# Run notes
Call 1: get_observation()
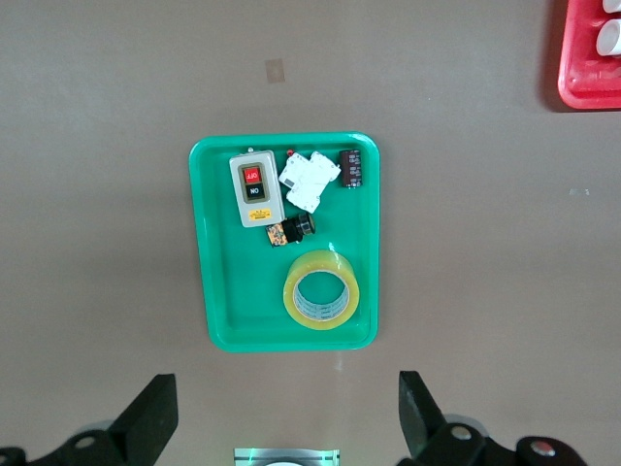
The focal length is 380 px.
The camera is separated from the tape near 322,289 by 59.6 centimeters.
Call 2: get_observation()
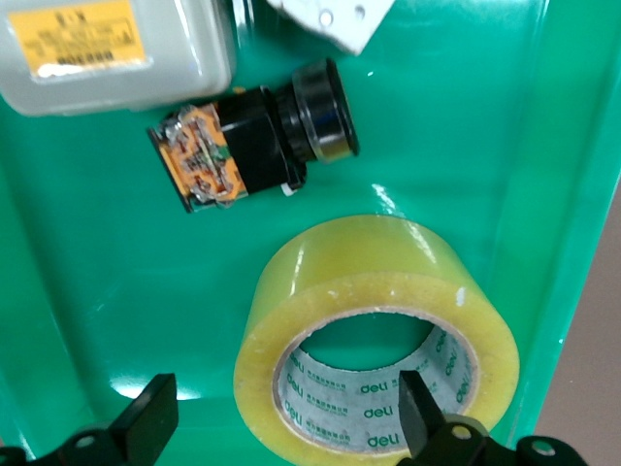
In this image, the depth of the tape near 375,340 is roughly 19.6 centimeters.
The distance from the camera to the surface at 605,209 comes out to 13.6 centimeters.
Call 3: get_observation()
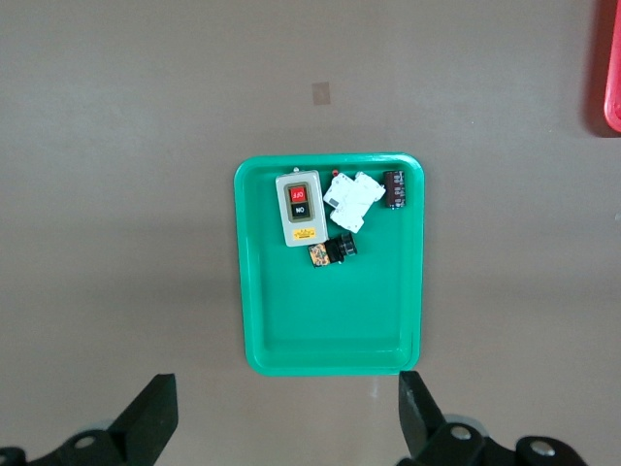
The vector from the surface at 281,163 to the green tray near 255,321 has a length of 23.8 centimeters.
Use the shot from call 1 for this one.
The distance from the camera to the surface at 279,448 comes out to 68.3 centimeters.
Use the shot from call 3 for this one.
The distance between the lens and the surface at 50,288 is 59.2 centimeters.
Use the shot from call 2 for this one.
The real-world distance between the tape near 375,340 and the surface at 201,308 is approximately 9.0 centimeters.
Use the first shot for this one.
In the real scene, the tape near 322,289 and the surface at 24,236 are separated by 46.7 centimeters, point to point.
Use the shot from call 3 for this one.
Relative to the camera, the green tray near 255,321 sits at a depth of 56.7 centimeters.
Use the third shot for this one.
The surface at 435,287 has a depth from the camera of 57.1 centimeters.
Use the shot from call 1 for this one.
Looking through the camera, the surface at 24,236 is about 57.4 centimeters away.
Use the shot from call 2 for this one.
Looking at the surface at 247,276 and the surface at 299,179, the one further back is the surface at 247,276.
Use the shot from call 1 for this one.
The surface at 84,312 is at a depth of 60.9 centimeters.
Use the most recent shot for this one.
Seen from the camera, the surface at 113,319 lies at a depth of 60.0 centimeters.
